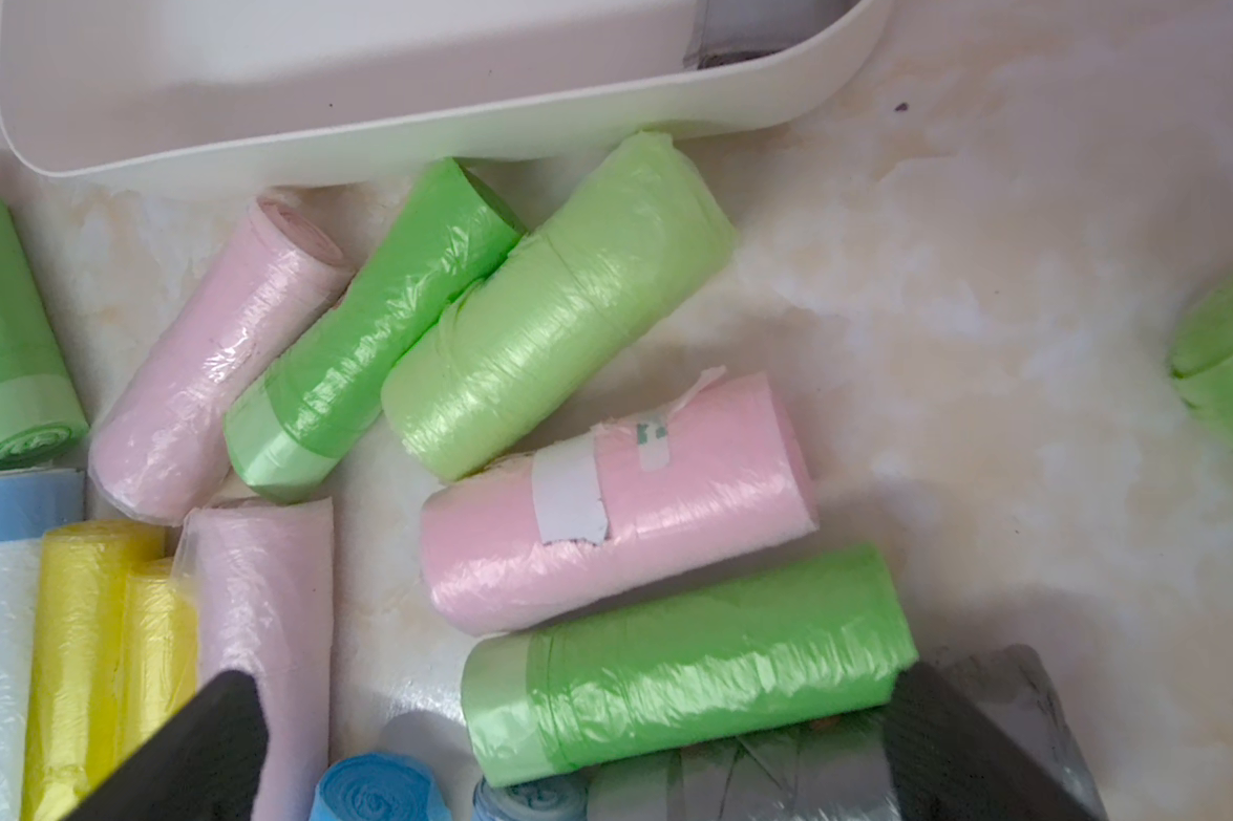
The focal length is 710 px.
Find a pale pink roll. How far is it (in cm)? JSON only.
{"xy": [707, 495], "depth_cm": 21.4}
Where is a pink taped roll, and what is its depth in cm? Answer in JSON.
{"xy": [252, 560], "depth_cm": 27.3}
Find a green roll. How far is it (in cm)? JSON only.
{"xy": [7, 368], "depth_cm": 34.6}
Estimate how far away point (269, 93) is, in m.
0.347
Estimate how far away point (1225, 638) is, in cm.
20.6
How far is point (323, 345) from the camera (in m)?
0.278
